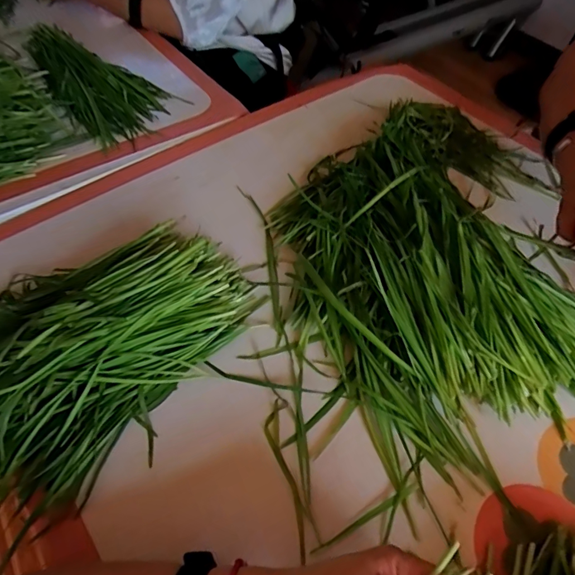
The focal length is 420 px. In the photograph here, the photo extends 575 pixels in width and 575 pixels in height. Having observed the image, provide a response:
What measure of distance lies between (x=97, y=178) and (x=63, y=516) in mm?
427

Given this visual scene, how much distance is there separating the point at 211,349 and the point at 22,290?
0.22 m

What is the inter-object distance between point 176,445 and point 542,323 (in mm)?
371

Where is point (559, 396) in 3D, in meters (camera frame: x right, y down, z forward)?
(0.264, 0.106, 0.409)

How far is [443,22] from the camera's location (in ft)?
6.56

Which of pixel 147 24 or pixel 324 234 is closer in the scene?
pixel 324 234

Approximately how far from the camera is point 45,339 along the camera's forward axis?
0.37 meters

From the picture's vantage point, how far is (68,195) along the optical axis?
1.866 ft

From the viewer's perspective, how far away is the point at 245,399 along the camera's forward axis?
1.331 feet

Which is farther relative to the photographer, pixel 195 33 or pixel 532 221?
pixel 195 33

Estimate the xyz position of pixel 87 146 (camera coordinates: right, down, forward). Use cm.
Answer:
(-29.4, -20.7, 62.0)

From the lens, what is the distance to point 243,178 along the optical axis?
59.3 centimetres

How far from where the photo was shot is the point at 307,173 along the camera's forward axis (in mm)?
604

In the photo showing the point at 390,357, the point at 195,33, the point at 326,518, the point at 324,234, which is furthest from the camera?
the point at 195,33

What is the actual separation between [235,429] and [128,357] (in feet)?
0.39

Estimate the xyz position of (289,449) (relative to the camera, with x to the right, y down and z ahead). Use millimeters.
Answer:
(2, 147, 380)

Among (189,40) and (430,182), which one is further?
(189,40)

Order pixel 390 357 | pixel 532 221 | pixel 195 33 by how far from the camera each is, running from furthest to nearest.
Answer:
1. pixel 195 33
2. pixel 532 221
3. pixel 390 357

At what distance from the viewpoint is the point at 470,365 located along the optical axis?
404 mm

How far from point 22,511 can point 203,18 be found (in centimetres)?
86.6

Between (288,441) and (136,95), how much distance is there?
0.61 metres

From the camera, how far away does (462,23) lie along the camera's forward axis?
2023 millimetres

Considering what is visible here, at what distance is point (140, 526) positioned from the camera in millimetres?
343
